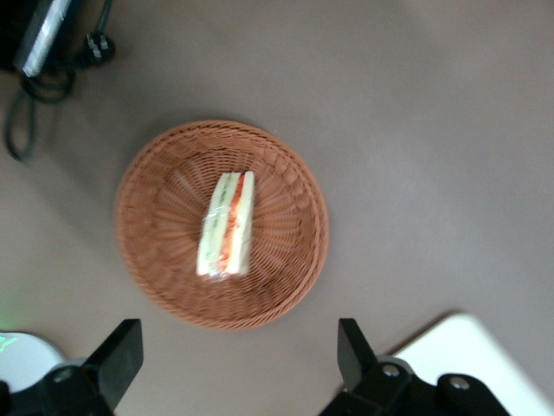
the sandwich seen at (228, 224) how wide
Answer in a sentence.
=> A grasp on the sandwich seen at (228, 224) requires a jaw opening of about 62 mm.
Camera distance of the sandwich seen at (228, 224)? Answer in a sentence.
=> Relative to the camera, the sandwich seen at (228, 224) sits at a depth of 412 mm.
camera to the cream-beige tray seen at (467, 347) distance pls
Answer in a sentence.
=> The camera sees the cream-beige tray seen at (467, 347) at a depth of 523 mm.
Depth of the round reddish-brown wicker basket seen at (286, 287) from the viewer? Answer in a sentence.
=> Looking through the camera, the round reddish-brown wicker basket seen at (286, 287) is about 480 mm away.
